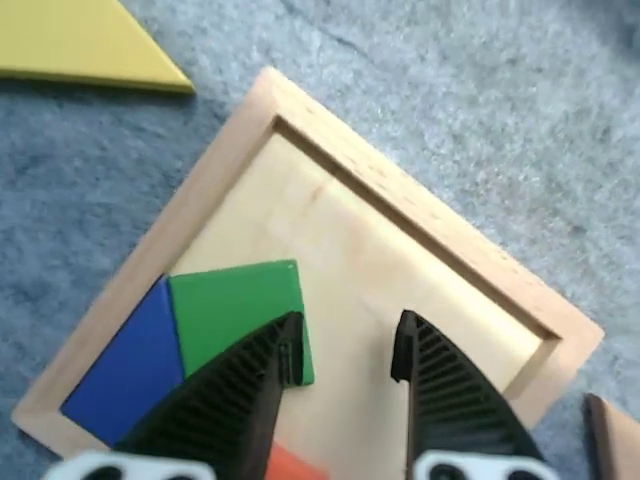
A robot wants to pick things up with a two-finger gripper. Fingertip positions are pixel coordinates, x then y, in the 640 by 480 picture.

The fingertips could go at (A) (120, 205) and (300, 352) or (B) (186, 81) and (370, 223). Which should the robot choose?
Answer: A

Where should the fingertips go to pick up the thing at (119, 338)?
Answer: [[117, 223], [307, 337]]

